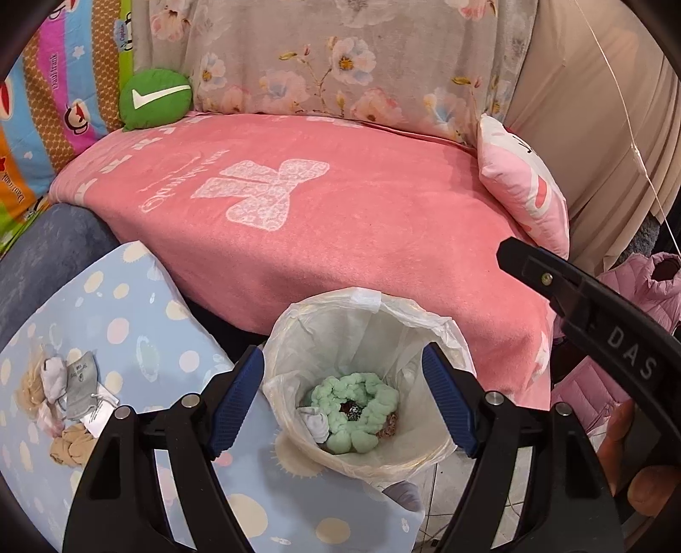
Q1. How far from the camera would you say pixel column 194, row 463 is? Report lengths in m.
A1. approximately 0.049 m

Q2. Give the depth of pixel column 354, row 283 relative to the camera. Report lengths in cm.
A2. approximately 36.7 cm

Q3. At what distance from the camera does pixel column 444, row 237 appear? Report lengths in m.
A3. approximately 0.439 m

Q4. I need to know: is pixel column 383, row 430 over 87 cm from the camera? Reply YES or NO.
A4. NO

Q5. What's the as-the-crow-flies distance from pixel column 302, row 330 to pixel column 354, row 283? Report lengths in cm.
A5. approximately 9.6 cm

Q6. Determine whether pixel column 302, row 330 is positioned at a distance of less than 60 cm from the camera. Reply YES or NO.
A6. YES

